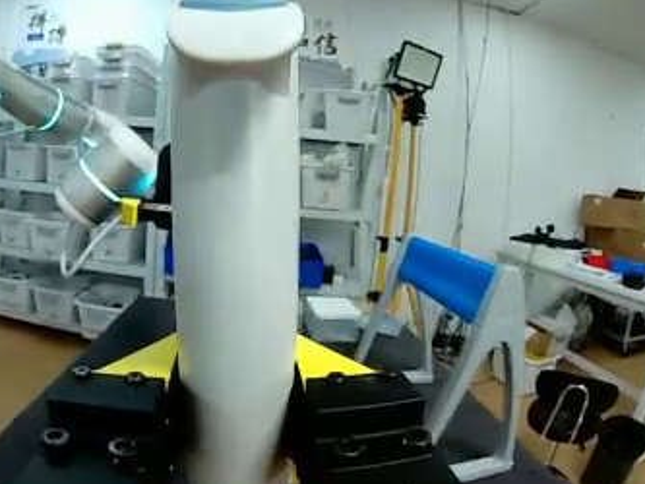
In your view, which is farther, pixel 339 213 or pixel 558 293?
pixel 558 293

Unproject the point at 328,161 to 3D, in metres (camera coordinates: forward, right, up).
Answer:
(1.987, 0.032, 0.392)

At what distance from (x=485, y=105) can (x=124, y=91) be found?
2506 mm

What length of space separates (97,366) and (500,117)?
3.09 m

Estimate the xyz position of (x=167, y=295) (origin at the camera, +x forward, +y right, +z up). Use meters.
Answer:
(2.199, -0.867, -0.319)

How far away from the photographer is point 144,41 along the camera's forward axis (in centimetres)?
237.3

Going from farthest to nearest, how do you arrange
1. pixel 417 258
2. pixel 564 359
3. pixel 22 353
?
pixel 564 359 → pixel 22 353 → pixel 417 258

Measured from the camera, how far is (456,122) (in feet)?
9.13

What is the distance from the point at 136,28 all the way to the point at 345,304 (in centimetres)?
252.2

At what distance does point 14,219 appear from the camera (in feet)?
6.33

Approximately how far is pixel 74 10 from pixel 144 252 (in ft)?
6.28

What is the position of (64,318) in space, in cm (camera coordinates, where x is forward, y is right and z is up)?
(201.4, -146.3, -49.5)

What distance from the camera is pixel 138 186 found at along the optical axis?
1.968 feet

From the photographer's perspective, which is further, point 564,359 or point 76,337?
point 564,359

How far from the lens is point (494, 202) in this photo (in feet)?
9.58

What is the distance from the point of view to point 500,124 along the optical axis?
2858 mm

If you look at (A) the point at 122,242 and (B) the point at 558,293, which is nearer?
(A) the point at 122,242

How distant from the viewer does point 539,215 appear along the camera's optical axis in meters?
3.02

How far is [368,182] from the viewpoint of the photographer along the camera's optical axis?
8.433 feet

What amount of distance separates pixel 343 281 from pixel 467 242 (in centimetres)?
113.7

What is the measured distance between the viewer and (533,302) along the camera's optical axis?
120.13 inches

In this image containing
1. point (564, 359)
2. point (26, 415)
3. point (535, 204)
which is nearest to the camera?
point (26, 415)

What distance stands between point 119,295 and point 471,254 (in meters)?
2.44
